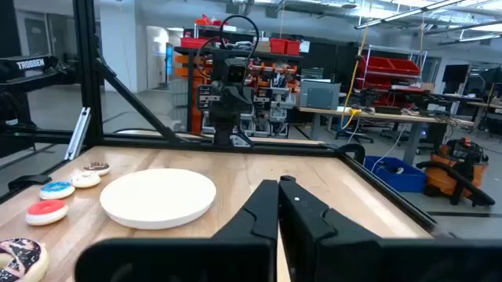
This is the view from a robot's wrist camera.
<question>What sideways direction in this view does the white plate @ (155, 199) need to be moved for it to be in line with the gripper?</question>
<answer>Right.</answer>
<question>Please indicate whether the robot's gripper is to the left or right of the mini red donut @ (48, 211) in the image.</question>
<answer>Right.</answer>
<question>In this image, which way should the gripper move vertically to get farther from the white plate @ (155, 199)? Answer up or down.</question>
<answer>Up.</answer>
